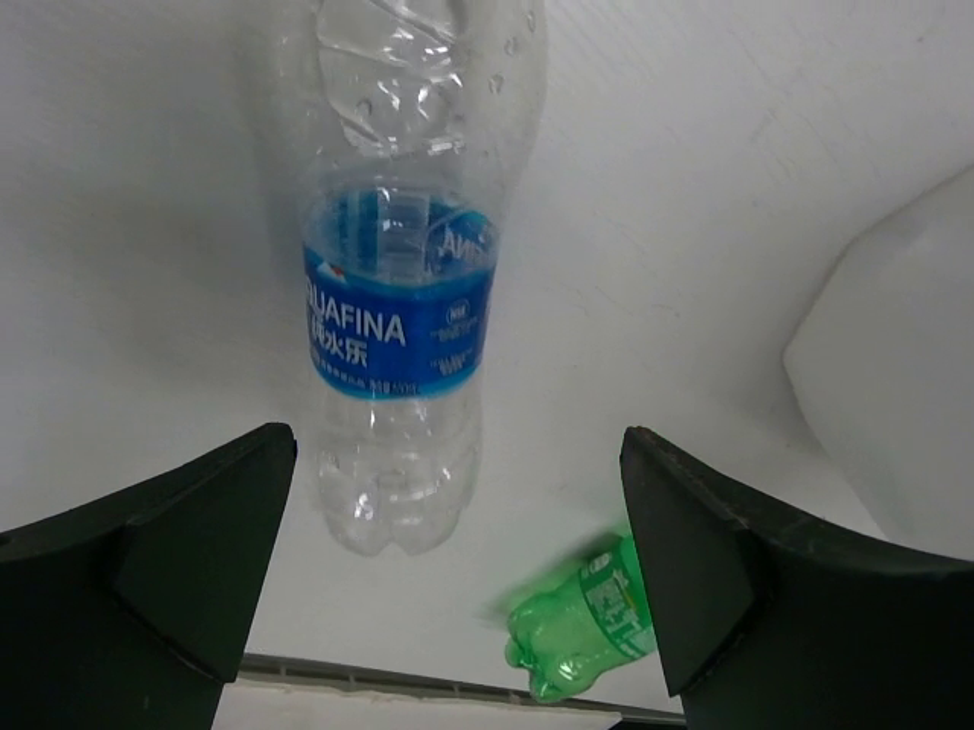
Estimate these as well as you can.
fingertip-to-green bottle at pixel (580, 630) distance (inches): 9.8
